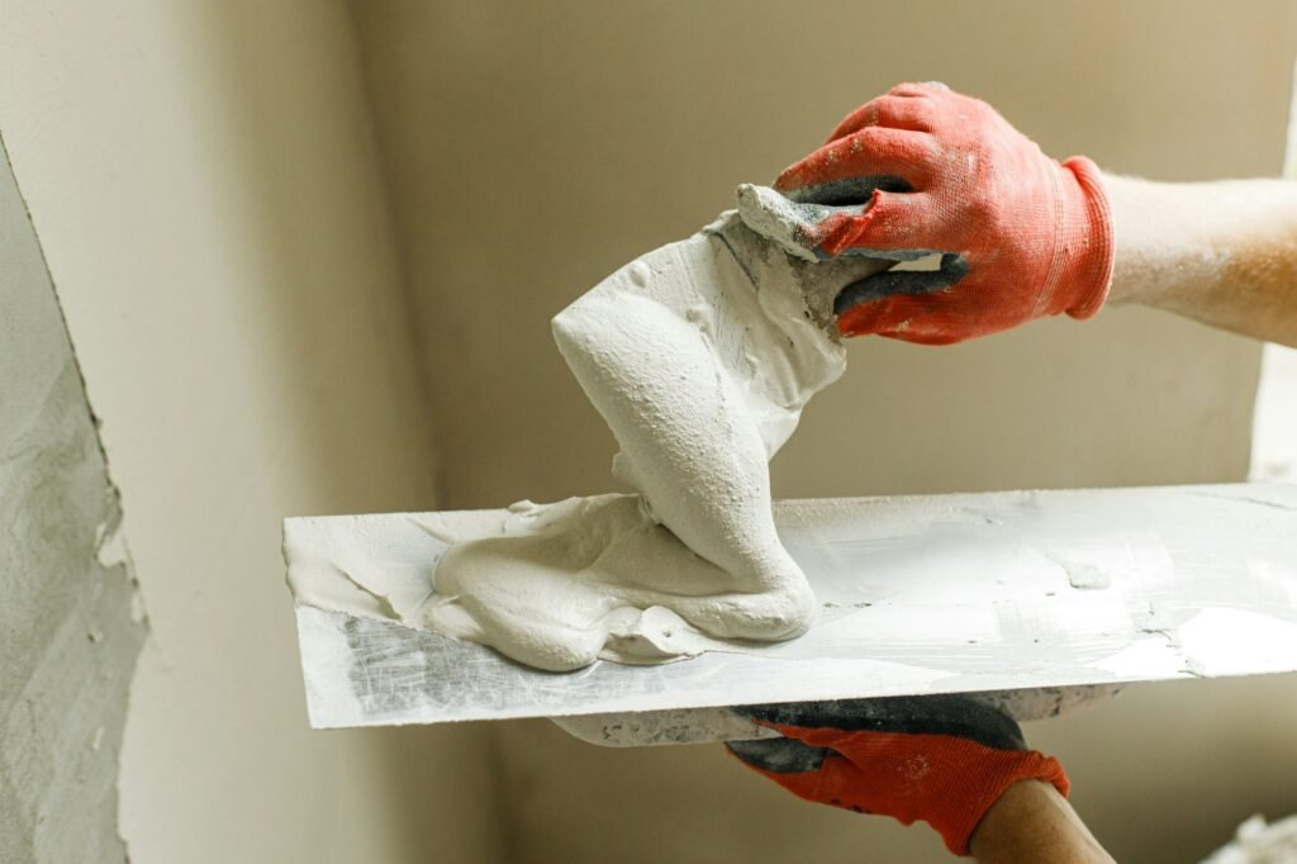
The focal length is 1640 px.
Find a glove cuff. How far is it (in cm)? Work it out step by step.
Position in the image: (1081, 243)
Opposite edges: (1077, 318), (1084, 157)
Size in the image = sqrt((1084 - 1077)^2 + (318 - 157)^2) = 161 px
True size: about 8.0 cm
Distance from the camera = focal length * true size / size in the image = 1640 * 8.0 / 161 = 81.5 cm
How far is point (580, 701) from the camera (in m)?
0.763
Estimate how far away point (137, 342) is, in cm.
78.0
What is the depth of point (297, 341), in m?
0.957
